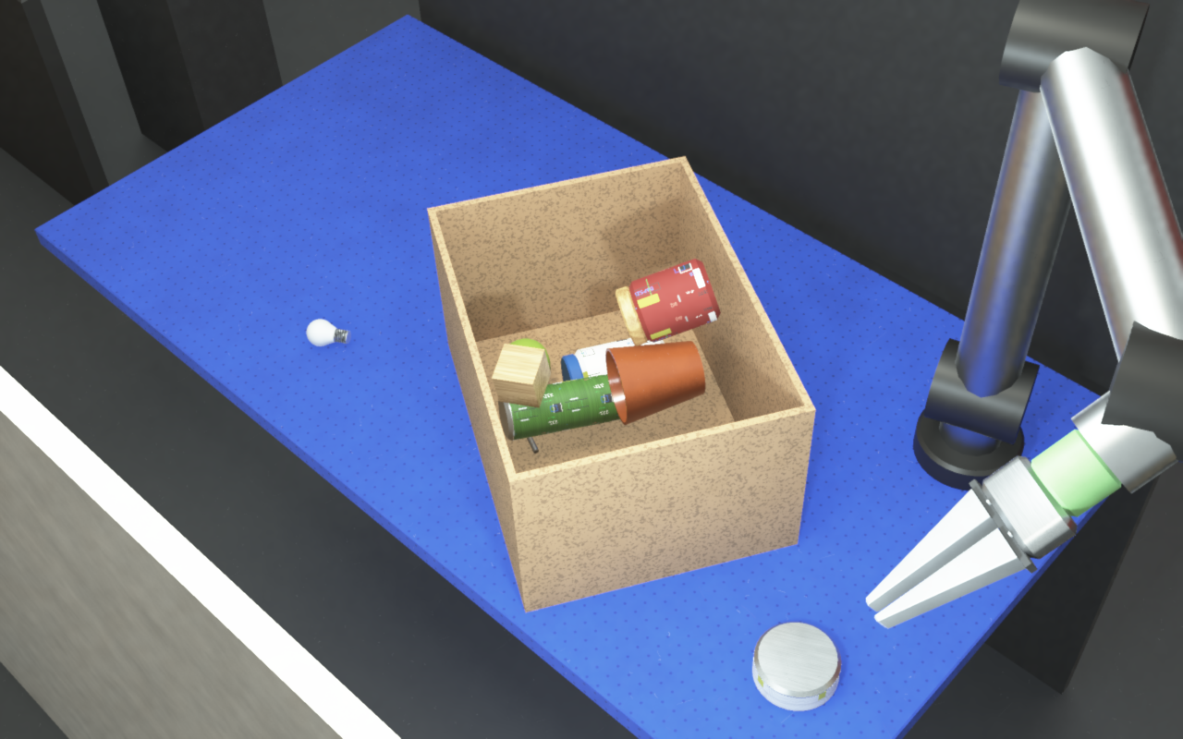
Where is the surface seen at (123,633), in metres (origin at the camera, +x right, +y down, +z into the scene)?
(-0.357, 0.201, 1.061)

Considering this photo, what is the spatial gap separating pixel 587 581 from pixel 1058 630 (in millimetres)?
875

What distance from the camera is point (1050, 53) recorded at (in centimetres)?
113.3

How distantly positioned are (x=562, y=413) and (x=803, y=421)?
0.946 ft

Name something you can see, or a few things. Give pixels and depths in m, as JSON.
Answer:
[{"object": "jar", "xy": [668, 302], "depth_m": 1.428}, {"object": "cube", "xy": [521, 375], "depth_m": 1.454}]

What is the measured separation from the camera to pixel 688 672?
1.39m

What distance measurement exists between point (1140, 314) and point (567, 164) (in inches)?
40.87

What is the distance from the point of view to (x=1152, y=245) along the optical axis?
3.397 feet

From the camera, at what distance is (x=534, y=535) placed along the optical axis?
1347 mm

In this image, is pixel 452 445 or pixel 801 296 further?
pixel 801 296

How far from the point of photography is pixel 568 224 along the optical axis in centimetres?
160.4

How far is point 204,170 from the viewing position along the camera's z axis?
194.6 centimetres

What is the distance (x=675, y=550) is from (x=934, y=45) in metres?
0.63

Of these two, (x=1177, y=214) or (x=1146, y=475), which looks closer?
(x=1146, y=475)

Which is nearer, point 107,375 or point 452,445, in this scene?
point 452,445

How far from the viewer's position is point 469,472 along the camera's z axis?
1568 millimetres

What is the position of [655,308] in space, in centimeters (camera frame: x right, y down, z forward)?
(6.6, -6.3, 142.9)

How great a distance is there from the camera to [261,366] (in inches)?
66.49
